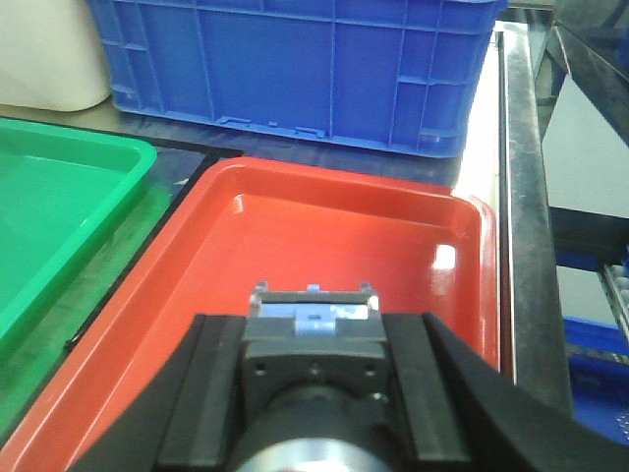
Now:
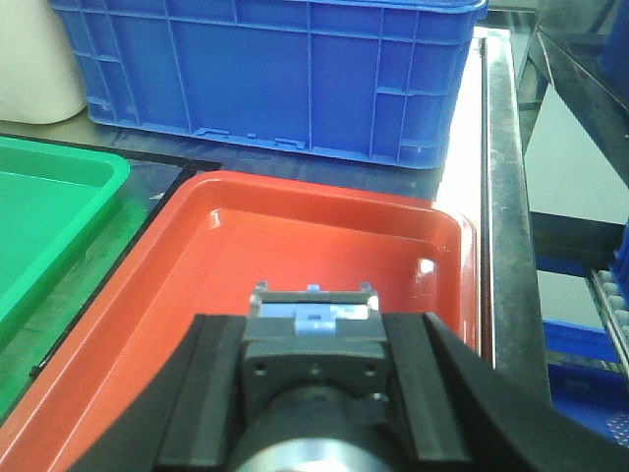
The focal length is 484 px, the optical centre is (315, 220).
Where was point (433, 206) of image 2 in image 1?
[453, 193]
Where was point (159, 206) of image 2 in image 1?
[184, 192]
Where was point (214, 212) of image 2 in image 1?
[238, 198]
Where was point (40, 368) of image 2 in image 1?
[74, 342]
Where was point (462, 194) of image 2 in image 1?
[480, 183]
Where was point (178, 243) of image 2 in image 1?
[203, 226]
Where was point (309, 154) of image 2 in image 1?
[329, 143]
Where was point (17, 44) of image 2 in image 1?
[46, 32]
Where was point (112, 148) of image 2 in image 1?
[137, 135]
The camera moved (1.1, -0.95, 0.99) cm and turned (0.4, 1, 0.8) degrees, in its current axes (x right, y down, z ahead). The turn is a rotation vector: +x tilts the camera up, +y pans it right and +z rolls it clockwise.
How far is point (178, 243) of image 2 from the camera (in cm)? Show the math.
Match in image 1: (203, 226)
Lens distortion: small
Without the rotation = (203, 226) rotated by (-0.4, -1, -0.8) degrees = (194, 231)
Parallax in x = 194 - 178 = 16 px
Pixels from centre = 194 - 315 = -121 px
Depth = (focal length × move right - pixels from centre × move ahead) / parallax = (484 × 1.1 - (-121) × 0.99) / 16 = (532.4 - (-119.79)) / 16 = 652.19 / 16 = 40.8 cm
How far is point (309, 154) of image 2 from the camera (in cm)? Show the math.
Match in image 1: (329, 143)
Lens distortion: small
Without the rotation = (329, 143) rotated by (-0.4, -1, -0.8) degrees = (319, 146)
Parallax in x = 319 - 309 = 10 px
Pixels from centre = 319 - 315 = 4 px
Depth = (focal length × move right - pixels from centre × move ahead) / parallax = (484 × 1.1 - 4 × 0.99) / 10 = (532.4 - 3.96) / 10 = 528.44 / 10 = 52.8 cm
